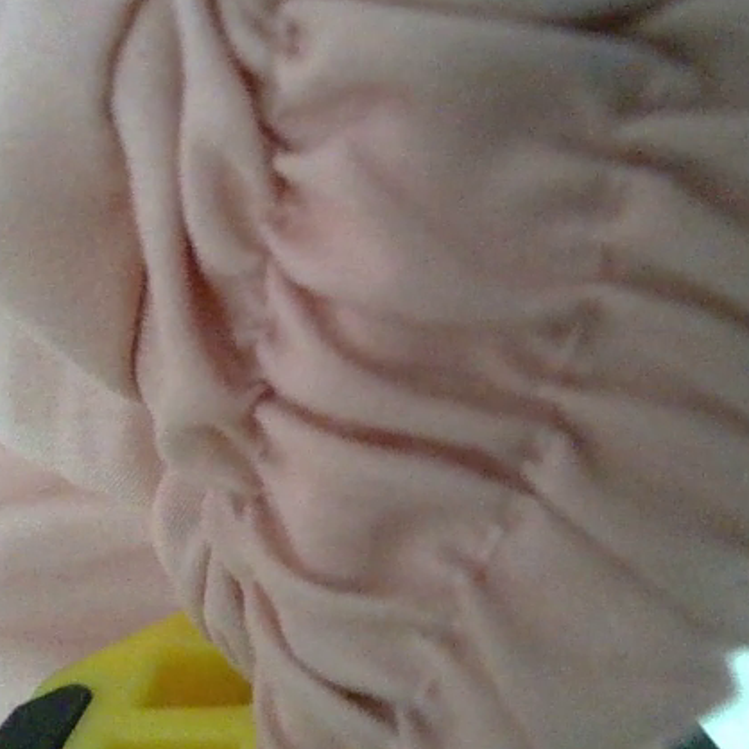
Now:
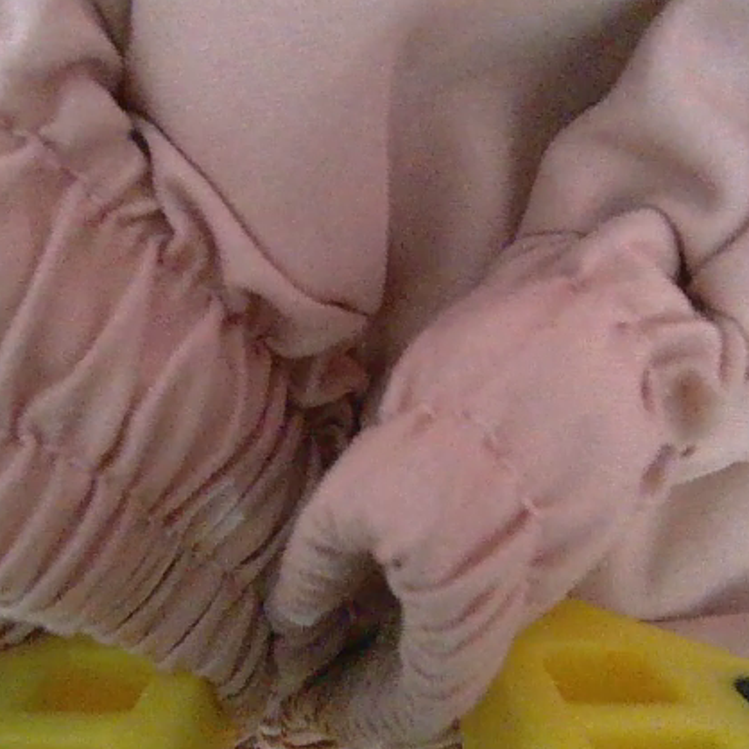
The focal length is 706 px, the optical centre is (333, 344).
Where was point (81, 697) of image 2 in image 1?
on the gripper
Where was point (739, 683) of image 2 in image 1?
on the gripper
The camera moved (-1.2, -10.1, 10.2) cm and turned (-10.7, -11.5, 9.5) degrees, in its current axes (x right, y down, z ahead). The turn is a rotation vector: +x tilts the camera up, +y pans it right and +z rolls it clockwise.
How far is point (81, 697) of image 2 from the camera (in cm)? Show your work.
Same point in image 1: it moves with the camera, so can't triangulate
Depth ≈ 6.9 cm
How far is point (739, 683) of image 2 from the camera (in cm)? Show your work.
Same point in image 1: it moves with the camera, so can't triangulate
Depth ≈ 6.2 cm
